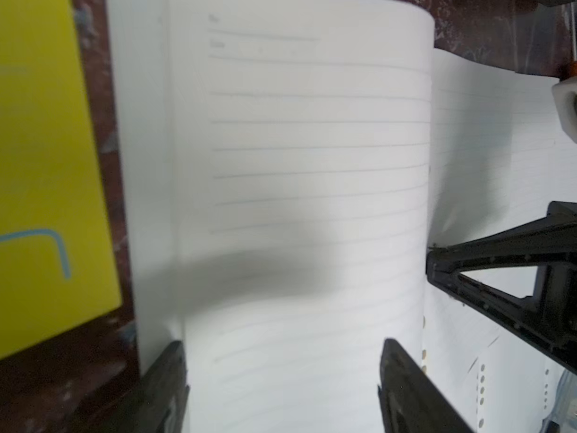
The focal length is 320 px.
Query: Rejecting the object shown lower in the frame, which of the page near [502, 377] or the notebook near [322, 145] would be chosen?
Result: the notebook
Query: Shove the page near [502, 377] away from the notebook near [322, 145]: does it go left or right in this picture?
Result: right
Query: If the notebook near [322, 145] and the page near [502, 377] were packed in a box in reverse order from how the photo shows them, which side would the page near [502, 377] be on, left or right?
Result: left
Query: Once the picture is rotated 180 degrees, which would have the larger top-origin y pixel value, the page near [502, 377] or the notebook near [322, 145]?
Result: the notebook
